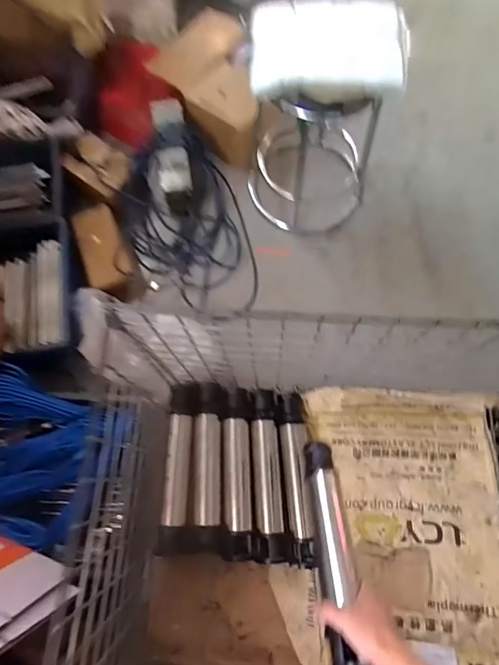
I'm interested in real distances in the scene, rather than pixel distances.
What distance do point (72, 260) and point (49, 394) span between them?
407 mm

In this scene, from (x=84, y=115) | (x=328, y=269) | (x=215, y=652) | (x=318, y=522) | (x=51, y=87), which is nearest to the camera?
(x=318, y=522)

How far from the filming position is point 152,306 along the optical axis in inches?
52.77

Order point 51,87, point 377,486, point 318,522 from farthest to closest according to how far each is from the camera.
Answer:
point 51,87 > point 377,486 > point 318,522

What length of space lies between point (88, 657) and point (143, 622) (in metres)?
0.370

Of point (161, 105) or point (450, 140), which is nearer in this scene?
point (161, 105)

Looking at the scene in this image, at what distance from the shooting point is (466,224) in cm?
137.2

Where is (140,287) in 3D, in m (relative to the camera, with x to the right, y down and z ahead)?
(-0.348, -0.142, 1.341)

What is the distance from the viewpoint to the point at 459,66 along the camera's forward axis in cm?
167.7

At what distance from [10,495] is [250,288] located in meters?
0.827

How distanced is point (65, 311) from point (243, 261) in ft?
1.780

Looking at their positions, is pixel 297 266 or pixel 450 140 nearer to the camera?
pixel 297 266

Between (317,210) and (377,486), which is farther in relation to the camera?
(317,210)

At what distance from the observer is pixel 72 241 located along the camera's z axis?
123.5cm

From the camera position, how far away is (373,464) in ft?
3.218

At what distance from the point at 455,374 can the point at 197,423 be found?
65.2 centimetres

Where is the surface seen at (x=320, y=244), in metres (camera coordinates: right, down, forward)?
(0.232, -0.288, 1.378)

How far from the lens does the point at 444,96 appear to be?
1618 millimetres

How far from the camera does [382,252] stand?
1407 millimetres

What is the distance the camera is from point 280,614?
874 millimetres

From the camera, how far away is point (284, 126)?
4.244ft

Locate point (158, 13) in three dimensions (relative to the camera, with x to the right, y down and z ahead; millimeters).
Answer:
(-341, -1200, 1597)

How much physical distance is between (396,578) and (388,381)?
470mm
